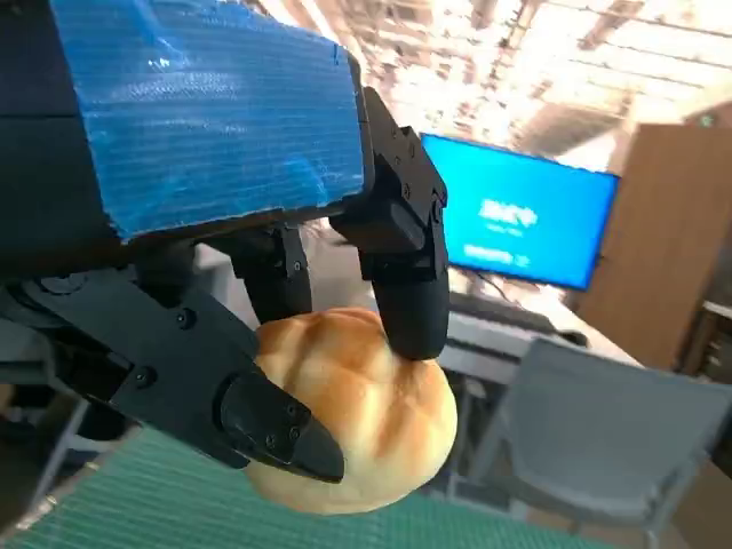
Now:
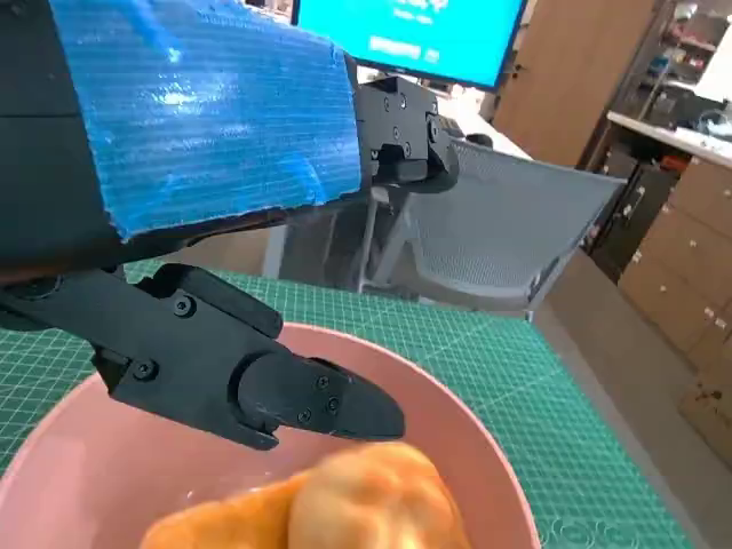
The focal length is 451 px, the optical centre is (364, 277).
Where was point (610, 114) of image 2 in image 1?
[707, 305]
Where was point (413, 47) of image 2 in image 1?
[504, 254]
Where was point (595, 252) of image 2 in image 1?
[720, 458]
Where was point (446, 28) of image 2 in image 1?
[536, 238]
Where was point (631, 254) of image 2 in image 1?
out of view
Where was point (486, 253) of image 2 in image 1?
[591, 458]
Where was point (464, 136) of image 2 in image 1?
[557, 333]
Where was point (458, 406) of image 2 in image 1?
out of view
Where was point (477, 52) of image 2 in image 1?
[565, 257]
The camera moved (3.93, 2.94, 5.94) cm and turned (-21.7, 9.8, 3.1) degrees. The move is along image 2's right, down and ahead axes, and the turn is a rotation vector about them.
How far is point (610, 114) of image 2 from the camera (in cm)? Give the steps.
Match in image 1: (707, 305)
Lens distortion: small
With the camera's turn undone = (707, 305) rotated by (21.7, -9.8, -3.1) degrees = (609, 119)
Shift in y = 119 - 114 = 5 px, too small to triangulate
Depth by eye ≈ 304.5 cm
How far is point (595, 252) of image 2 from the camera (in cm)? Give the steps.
Match in image 1: (720, 458)
Lens distortion: small
With the camera's turn undone = (720, 458) rotated by (21.7, -9.8, -3.1) degrees = (595, 255)
Shift in y = 255 - 252 = 3 px, too small to triangulate
Depth by eye ≈ 280.8 cm
